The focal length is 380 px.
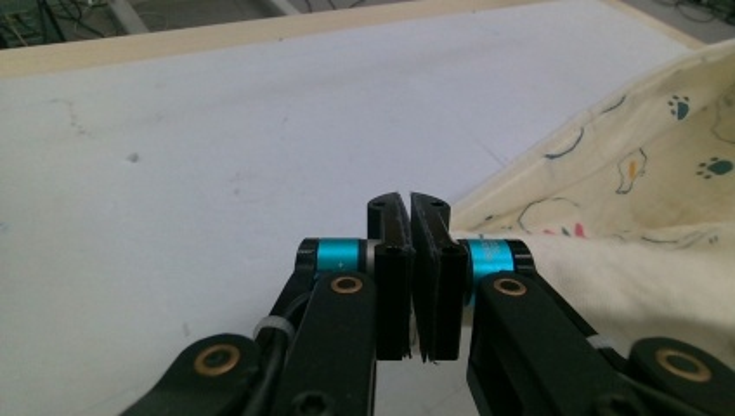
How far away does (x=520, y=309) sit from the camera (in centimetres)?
6.5

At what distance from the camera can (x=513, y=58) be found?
0.321m

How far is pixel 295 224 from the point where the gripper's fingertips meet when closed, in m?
0.081

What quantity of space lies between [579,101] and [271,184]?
0.804 feet

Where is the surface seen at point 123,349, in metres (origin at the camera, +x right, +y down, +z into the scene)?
(-0.089, 0.052, 0.136)

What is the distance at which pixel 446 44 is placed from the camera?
320 millimetres

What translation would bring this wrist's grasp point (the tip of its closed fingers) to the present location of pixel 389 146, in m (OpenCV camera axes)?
(0.003, -0.044, 0.113)

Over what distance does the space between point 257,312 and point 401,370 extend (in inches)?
2.42

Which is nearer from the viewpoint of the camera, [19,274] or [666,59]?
[19,274]

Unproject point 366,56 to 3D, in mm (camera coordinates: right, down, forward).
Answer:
(-1, -117, 290)

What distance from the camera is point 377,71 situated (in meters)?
0.277

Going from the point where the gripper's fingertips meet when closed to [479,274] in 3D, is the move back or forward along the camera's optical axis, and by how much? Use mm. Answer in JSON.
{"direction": "back", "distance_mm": 33}

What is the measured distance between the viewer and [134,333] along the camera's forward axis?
5.53 inches

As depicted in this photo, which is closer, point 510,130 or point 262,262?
point 262,262

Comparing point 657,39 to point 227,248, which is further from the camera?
point 657,39

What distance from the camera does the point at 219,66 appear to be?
0.838 feet

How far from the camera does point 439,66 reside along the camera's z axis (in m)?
0.294

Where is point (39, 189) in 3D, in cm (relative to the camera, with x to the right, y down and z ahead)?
(-15.4, -0.9, 17.4)

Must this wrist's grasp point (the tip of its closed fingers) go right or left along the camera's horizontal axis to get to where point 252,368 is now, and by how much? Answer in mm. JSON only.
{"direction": "left", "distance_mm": 26}

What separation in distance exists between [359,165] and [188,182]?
90 millimetres

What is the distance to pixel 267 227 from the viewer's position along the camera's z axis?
178 mm

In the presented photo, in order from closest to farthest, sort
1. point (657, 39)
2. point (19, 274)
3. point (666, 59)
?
point (19, 274) → point (666, 59) → point (657, 39)

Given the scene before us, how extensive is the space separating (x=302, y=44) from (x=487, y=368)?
10.91 inches

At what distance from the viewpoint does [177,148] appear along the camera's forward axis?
20.3 centimetres

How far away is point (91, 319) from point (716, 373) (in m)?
0.179

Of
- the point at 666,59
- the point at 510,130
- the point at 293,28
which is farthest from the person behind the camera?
the point at 666,59
